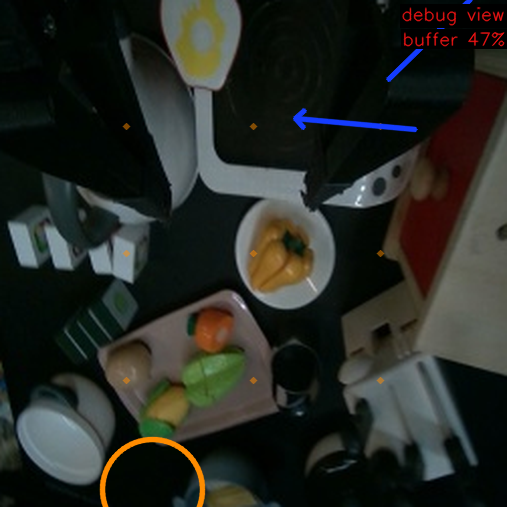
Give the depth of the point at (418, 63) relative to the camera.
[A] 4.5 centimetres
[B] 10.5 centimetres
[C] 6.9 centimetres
[C]
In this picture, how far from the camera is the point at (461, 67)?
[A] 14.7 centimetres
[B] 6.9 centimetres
[B]
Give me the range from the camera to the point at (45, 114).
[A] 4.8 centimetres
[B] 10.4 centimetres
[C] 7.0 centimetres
[C]
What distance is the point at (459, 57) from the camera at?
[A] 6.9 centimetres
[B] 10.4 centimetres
[A]
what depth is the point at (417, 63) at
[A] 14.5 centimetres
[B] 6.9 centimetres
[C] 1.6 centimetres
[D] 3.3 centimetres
[B]
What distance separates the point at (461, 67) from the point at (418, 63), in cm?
0.9 centimetres
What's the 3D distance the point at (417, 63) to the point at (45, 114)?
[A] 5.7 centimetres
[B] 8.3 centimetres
[B]
